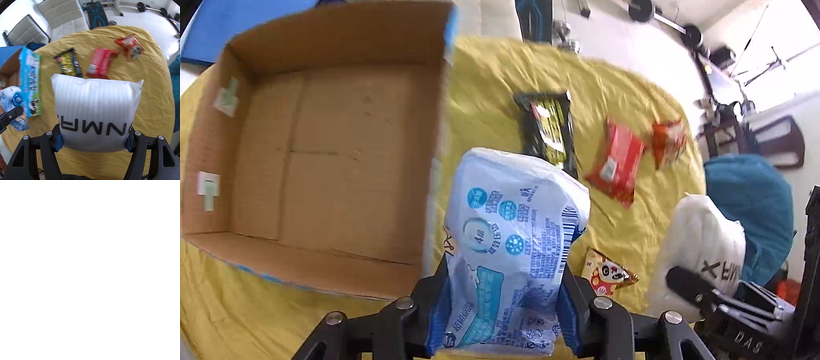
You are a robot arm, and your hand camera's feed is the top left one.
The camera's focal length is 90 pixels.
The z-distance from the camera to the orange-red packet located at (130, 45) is 20.2 centimeters.
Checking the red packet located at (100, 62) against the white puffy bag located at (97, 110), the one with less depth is the white puffy bag.
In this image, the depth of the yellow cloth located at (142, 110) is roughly 21.5 centimeters.
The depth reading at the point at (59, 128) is 8.4 centimeters.
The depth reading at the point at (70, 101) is 7.7 centimeters.
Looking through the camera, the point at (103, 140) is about 7.1 centimeters away.
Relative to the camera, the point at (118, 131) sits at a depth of 6.9 centimeters.
